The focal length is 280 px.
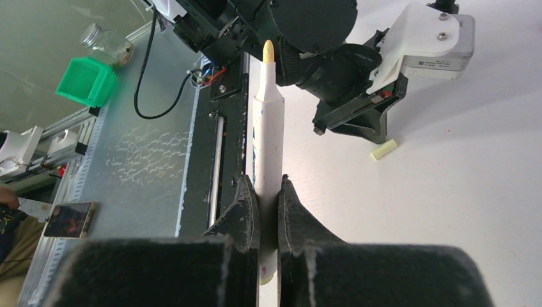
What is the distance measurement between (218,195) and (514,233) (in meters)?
0.362

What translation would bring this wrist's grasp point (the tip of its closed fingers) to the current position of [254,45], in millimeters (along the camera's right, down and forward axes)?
(-14, -107, 81)

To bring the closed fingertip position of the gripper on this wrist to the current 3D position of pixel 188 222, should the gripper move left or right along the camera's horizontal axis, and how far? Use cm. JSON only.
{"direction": "left", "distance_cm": 13.5}

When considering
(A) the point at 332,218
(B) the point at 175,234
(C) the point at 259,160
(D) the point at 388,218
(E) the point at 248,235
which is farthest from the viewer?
(B) the point at 175,234

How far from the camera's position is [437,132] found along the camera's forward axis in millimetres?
318

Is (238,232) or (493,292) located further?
(493,292)

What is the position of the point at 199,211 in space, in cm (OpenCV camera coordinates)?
(-11.9, 9.2, 44.1)

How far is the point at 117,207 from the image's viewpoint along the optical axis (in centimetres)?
55.1

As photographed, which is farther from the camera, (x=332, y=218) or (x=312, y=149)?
(x=312, y=149)

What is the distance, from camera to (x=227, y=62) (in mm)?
551

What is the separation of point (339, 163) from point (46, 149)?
0.928m

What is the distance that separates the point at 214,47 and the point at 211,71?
2.63 inches

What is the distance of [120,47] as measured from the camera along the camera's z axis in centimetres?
80.0

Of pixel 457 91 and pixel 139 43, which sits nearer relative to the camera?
pixel 457 91

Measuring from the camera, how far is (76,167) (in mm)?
710

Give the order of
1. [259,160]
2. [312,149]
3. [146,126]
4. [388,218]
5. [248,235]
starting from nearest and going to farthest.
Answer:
1. [248,235]
2. [259,160]
3. [388,218]
4. [312,149]
5. [146,126]

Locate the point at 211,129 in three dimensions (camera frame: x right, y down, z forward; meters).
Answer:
(-0.113, -0.044, 0.506)

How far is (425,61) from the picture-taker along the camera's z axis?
0.189 m

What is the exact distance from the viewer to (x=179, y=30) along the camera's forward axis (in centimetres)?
45.6

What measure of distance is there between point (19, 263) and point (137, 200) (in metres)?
0.630

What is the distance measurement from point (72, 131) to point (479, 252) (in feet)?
3.127

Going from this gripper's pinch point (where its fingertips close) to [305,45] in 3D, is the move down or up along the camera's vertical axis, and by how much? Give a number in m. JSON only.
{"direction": "up", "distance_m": 0.082}

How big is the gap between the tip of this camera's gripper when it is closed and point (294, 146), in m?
0.260

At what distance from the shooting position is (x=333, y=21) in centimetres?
16.5

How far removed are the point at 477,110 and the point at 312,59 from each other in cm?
21.4

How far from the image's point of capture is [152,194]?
1.689 feet

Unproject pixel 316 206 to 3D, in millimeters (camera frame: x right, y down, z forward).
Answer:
(55, 67, 354)
